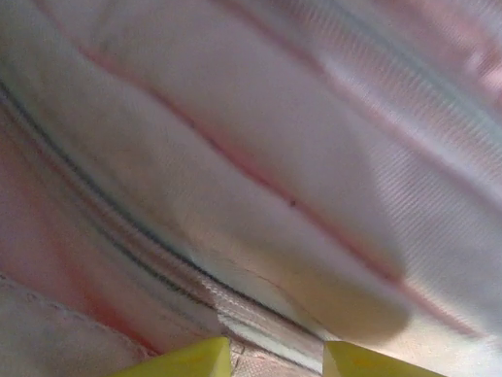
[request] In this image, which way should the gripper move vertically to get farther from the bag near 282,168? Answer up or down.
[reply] Down
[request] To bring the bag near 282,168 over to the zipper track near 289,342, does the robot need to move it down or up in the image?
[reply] Down
